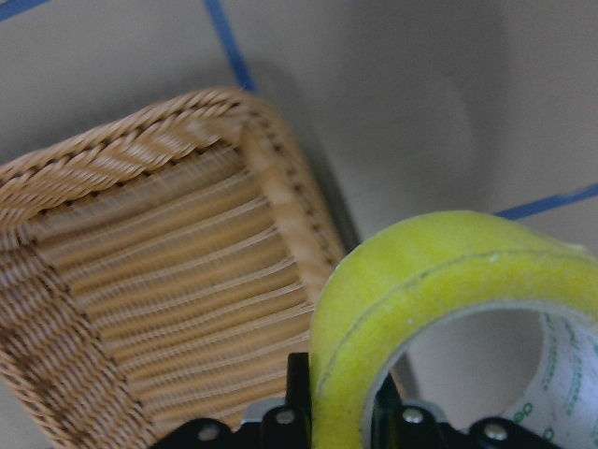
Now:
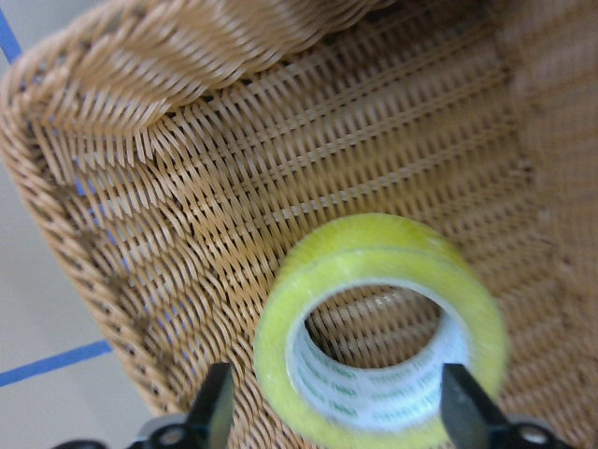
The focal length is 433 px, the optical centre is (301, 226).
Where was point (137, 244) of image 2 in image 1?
[20, 305]
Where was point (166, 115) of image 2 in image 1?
[41, 212]
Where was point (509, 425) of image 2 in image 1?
on the gripper
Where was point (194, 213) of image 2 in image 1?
[67, 277]
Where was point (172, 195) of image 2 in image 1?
[49, 265]
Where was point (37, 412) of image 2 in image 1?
out of view
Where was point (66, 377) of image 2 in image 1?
out of view
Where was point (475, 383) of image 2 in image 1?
on the gripper
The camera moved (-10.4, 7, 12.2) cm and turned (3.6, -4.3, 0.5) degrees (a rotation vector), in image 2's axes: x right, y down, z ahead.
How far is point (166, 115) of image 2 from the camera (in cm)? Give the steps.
Match in image 1: (41, 212)
Lens distortion: small
With the camera's turn undone = (41, 212) rotated by (-3.6, 4.3, -0.5) degrees = (83, 241)
Parallax in y = 241 − 115 = 126 px
Pixels from centre = 241 − 226 = 15 px
Depth = (focal length × move down − pixels from centre × move ahead) ÷ parallax = (433 × 7 − 15 × 12.2) ÷ 126 = (3031 − 183) ÷ 126 = 2848 ÷ 126 = 22.6 cm
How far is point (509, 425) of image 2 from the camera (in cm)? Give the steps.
Match in image 1: it moves with the camera, so can't triangulate
Depth ≈ 11.5 cm
